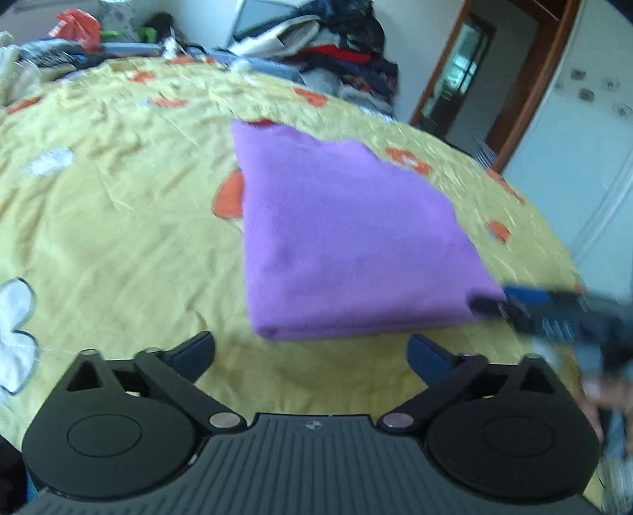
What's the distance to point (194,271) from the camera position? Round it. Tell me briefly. That's 8 inches.
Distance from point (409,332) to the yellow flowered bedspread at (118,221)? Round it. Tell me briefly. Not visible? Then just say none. Roughly 10 inches.
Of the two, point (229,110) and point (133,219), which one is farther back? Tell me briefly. It's point (229,110).
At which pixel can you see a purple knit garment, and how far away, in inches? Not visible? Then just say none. (348,237), 9 inches
